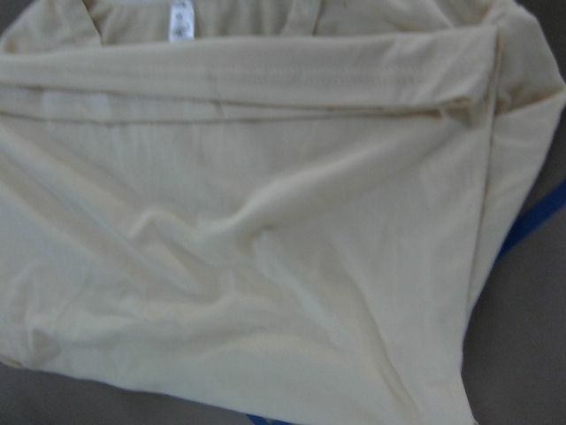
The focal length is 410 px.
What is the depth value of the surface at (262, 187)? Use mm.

272 millimetres

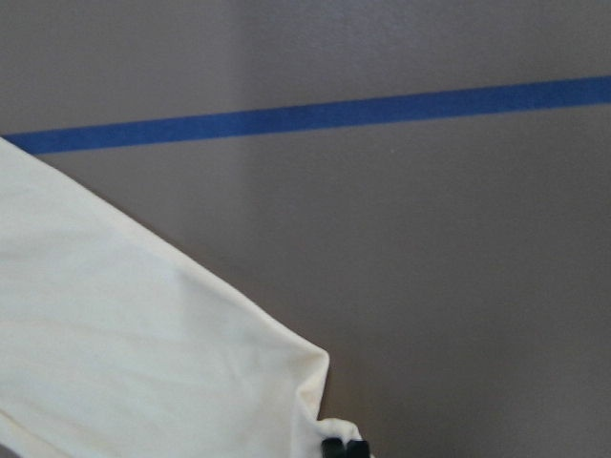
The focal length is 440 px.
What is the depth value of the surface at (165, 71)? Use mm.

185 millimetres

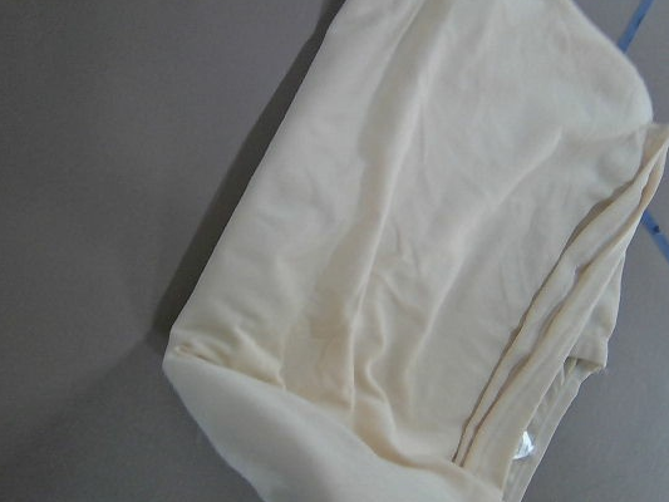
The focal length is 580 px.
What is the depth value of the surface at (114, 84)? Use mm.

224 millimetres

